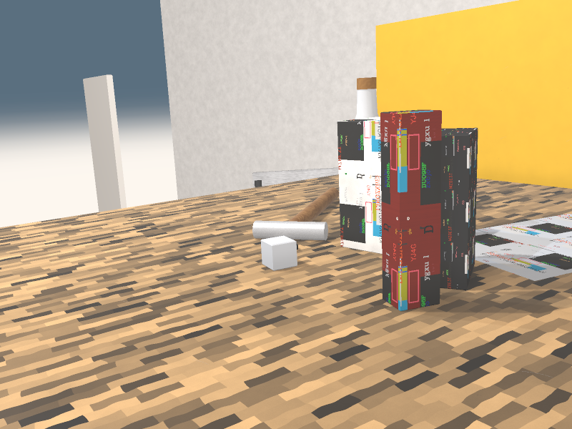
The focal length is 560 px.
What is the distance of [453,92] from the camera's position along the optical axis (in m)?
1.32

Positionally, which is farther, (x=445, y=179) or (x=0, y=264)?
(x=0, y=264)

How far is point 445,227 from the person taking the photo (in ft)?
1.94

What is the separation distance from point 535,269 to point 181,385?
1.430ft

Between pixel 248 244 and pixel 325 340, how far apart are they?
35.1 cm

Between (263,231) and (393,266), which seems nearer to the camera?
(393,266)

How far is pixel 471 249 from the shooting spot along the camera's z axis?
0.63 meters

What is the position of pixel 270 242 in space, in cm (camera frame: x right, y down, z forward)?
(-1.9, 3.5, 69.7)

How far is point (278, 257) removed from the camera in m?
0.69

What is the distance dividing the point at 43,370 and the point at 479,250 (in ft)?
1.76

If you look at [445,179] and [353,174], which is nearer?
[445,179]

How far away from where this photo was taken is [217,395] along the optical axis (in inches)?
16.23

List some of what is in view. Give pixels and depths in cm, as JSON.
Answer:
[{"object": "box", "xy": [411, 207], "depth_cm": 53.2}, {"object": "hammer", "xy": [297, 223], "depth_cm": 83.1}, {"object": "block", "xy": [279, 252], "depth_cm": 69.3}]

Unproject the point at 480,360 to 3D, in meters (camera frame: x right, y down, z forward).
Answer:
(0.154, 0.115, 0.445)

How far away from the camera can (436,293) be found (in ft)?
1.83

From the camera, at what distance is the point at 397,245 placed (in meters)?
0.54

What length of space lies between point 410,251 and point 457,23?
92.1 cm

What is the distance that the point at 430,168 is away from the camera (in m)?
0.53
